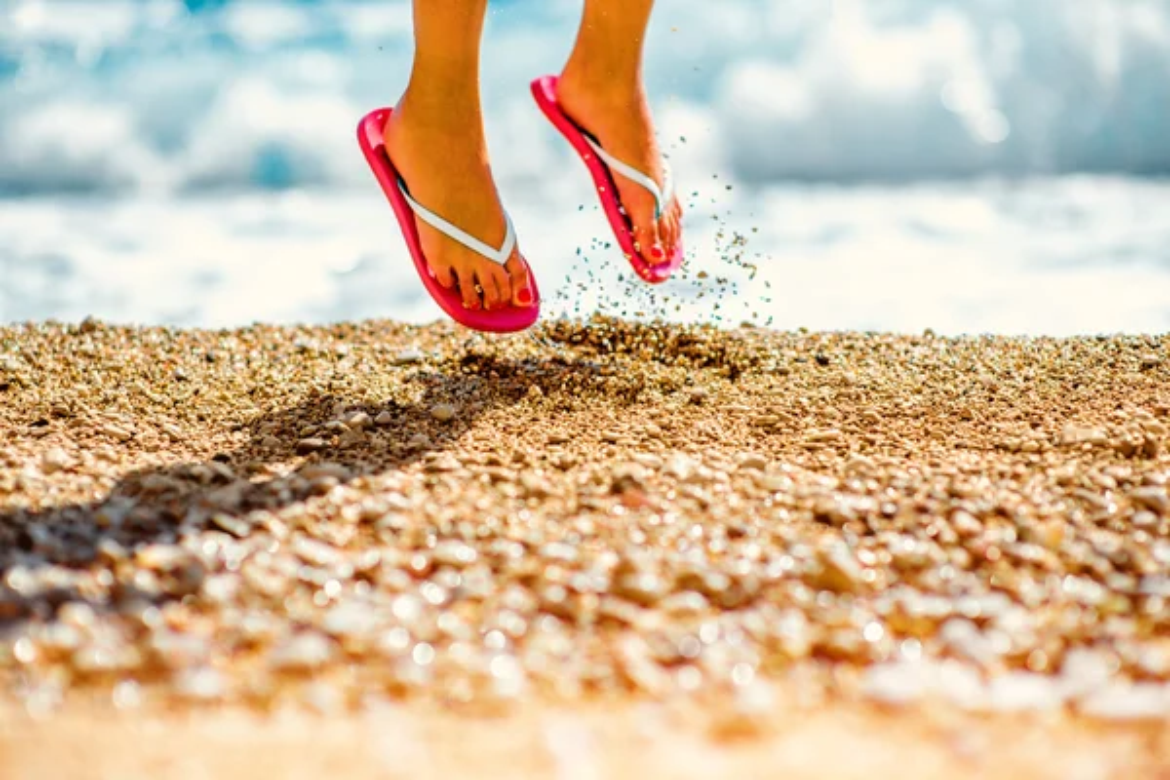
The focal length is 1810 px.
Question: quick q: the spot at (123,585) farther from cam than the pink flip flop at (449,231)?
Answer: Nope

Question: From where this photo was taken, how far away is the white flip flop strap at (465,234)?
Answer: 1.45 m

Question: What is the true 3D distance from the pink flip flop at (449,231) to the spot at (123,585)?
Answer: 0.51 m

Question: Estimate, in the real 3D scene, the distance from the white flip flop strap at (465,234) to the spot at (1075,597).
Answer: 0.61 m

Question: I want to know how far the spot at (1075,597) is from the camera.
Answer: 1.04 m

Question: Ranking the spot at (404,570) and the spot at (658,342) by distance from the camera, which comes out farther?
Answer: The spot at (658,342)

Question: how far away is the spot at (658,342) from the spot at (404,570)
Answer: 0.57 m

